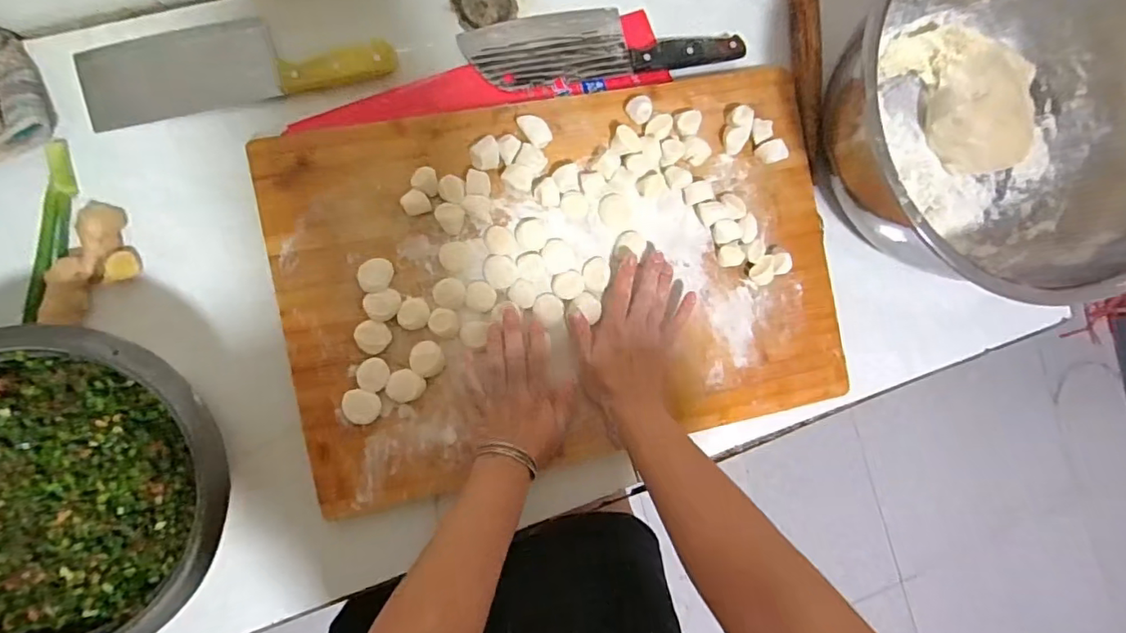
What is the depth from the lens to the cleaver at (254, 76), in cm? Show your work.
Opposite edges: (83, 102), (391, 45)
True size across the line of sight ≈ 30.6 cm
Apparent size = √((391 − 83)² + (102 − 45)²) = 313 px
Focal length ≈ 540 px
Depth = focal length × true size / apparent size = 540 × 30.6 / 313 = 52.8 cm
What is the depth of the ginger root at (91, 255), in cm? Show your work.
Opposite edges: (118, 206), (56, 325)
True size across the line of sight ≈ 12.5 cm
Apparent size = √((118 − 56)² + (325 − 206)²) = 134 px
Depth = focal length × true size / apparent size = 540 × 12.5 / 134 = 50.4 cm
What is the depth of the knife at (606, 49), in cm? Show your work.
Opposite edges: (476, 70), (740, 37)
True size across the line of sight ≈ 28.5 cm
Apparent size = √((740 − 476)² + (70 − 37)²) = 266 px
Depth = focal length × true size / apparent size = 540 × 28.5 / 266 = 57.9 cm
